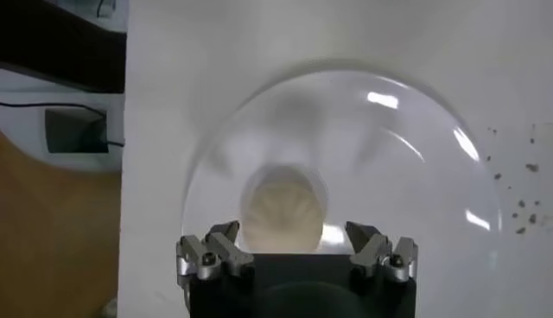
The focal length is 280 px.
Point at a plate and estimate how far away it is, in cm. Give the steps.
Position in the image: (344, 125)
Edge pixels: (217, 131), (500, 231)
Size in pixels = √((500 - 217)² + (231 - 131)²) = 300 px
Actual size ≈ 30.7 cm
Distance from the camera = focal length × actual size / size in pixels = 280 × 30.7 / 300 = 28.7 cm
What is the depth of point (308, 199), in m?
0.275
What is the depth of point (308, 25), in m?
0.304
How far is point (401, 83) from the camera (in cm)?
28.0
